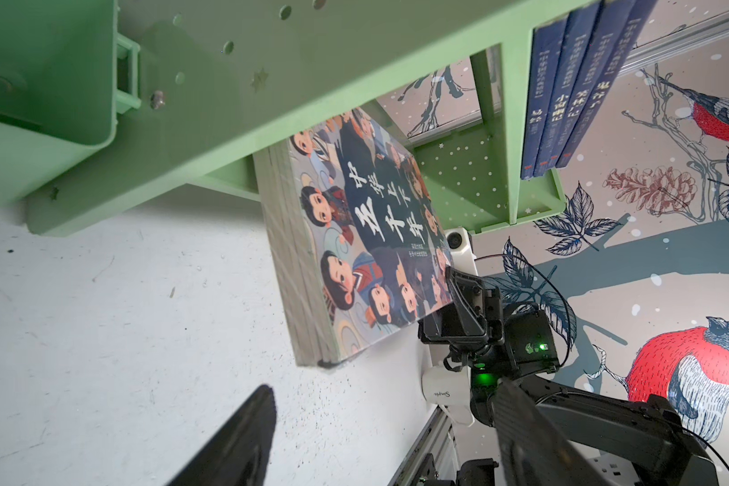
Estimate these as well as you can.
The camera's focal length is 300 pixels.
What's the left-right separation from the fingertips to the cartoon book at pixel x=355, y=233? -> Something like 1.6 cm to the left.
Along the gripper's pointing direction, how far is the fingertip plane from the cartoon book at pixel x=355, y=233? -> About 9.9 cm along the axis.
